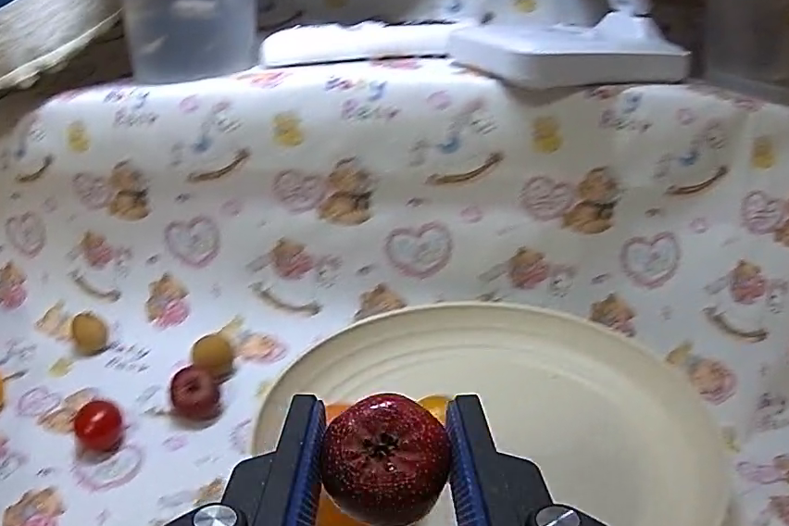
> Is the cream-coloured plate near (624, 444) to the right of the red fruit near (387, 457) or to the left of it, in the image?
right
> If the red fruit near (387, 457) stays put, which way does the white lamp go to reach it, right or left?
left
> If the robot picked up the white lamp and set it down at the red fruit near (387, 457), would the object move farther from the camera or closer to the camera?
closer
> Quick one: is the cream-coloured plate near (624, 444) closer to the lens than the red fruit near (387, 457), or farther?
farther
